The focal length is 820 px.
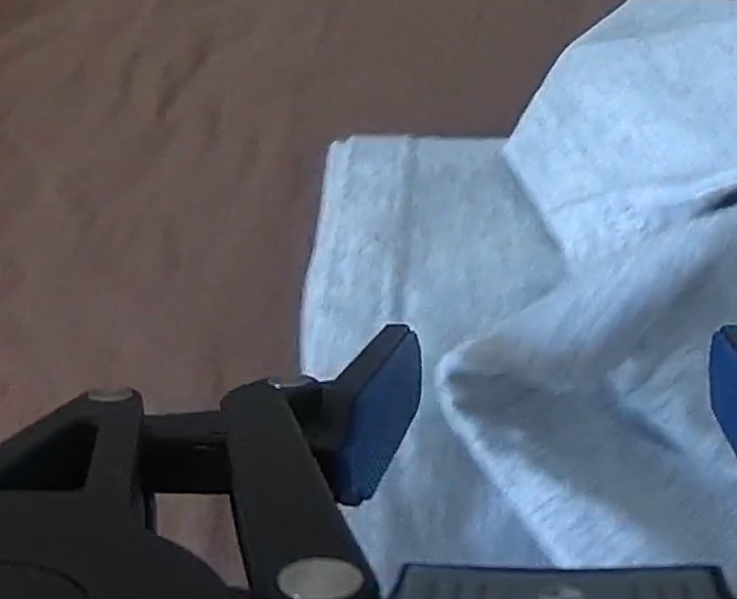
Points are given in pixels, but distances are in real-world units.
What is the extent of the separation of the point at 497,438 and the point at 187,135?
0.212m

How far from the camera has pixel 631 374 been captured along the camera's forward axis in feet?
0.715

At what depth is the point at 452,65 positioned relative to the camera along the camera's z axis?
1.129ft

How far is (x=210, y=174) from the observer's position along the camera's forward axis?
33.2 cm

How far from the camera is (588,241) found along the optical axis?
0.810 feet

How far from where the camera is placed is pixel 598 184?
0.828 ft

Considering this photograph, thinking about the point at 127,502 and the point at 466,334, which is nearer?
the point at 127,502

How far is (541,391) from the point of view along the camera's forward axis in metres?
0.211

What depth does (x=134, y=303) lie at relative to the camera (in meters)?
0.301

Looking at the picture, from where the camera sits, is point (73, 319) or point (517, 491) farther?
point (73, 319)

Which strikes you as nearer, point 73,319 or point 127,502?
point 127,502

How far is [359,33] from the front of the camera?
369 millimetres

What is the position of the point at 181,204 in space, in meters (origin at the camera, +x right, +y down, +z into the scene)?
(-0.076, -0.036, 0.326)

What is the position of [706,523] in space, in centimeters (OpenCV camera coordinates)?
(8.5, 6.1, 19.9)

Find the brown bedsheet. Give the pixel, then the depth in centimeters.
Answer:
(127, 86), 38.0 centimeters

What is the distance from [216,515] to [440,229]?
0.119 m

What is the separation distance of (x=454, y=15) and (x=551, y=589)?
1.112ft

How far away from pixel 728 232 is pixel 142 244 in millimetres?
217
